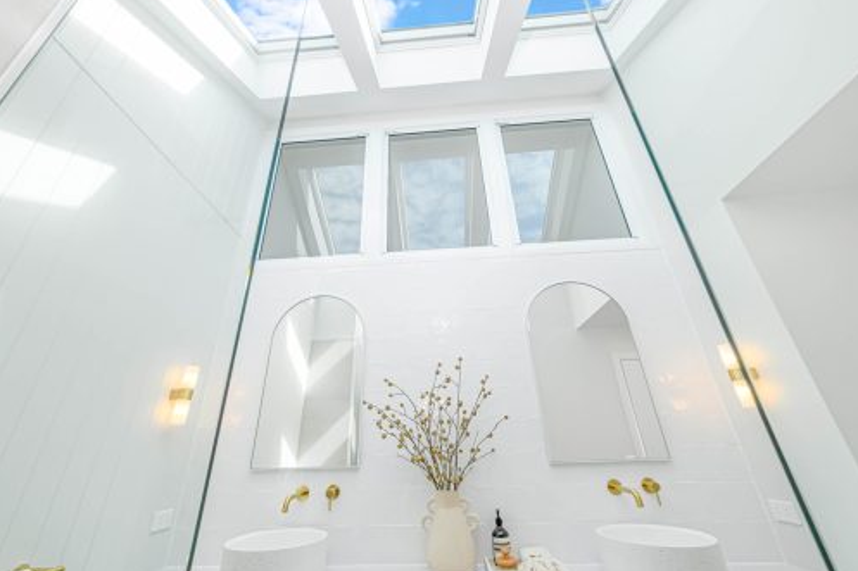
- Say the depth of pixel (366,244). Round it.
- Maybe 7 ft.
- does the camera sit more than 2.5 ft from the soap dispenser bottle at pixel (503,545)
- Yep
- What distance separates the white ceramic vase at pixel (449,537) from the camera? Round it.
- That's 4 ft.
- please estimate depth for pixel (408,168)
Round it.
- 8 ft from the camera.
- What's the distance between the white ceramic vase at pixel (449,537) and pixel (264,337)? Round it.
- roughly 4 ft
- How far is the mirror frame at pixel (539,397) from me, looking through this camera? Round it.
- It's about 6 ft away.
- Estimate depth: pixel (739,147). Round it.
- It's 5 ft away.
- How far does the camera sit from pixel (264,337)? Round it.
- 6 ft from the camera.
